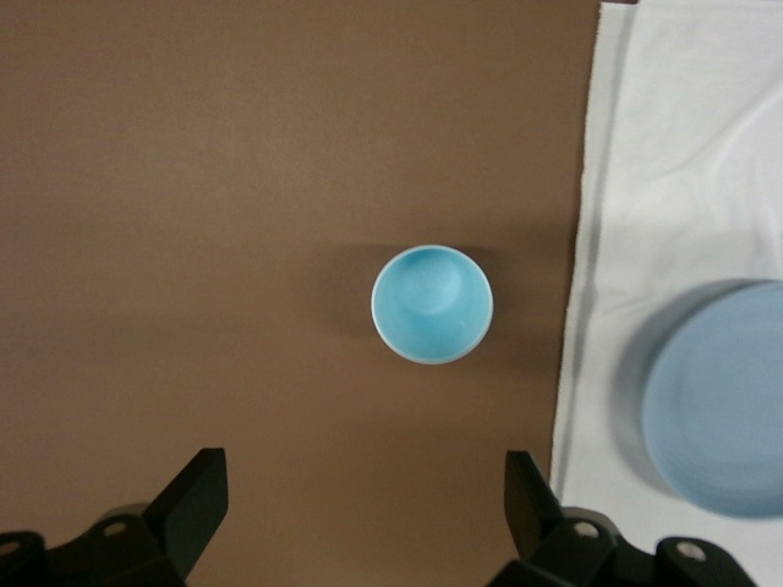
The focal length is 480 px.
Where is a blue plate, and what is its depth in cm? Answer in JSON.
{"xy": [722, 399], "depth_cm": 38.1}
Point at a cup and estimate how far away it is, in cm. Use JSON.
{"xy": [431, 306], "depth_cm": 37.4}
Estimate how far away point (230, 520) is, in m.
0.423
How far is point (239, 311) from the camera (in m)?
0.385
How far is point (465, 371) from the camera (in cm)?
39.0
